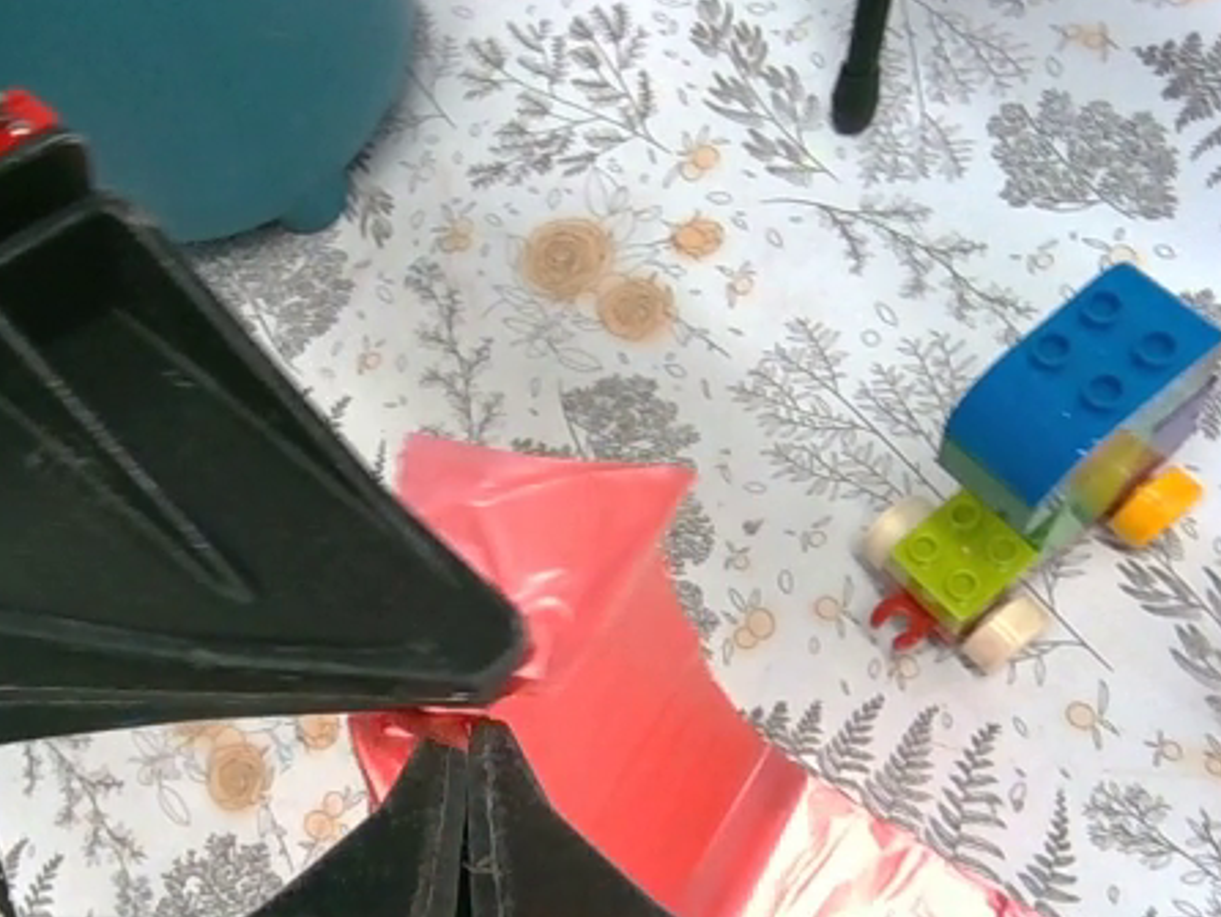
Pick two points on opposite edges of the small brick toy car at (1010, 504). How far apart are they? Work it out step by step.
Actual span ≈ 13.4 cm
Opposite edges: (871, 622), (1218, 329)
Apparent span = √((1218 − 871)² + (622 − 329)²) = 454 px
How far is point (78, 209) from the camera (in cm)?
13.4
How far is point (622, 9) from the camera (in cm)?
48.1
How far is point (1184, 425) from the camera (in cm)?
31.5
